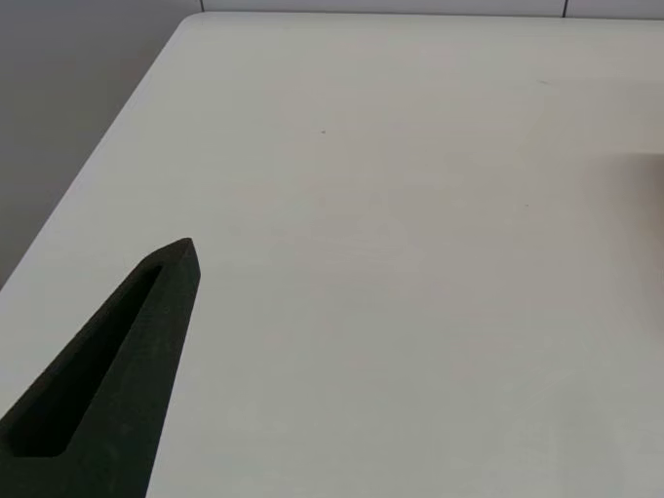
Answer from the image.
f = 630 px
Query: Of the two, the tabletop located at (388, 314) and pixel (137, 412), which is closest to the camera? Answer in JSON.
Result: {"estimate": "pixel (137, 412)"}
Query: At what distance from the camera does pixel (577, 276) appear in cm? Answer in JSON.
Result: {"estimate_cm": 39.0}
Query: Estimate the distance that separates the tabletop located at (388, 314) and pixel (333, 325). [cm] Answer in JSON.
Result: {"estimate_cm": 3.3}
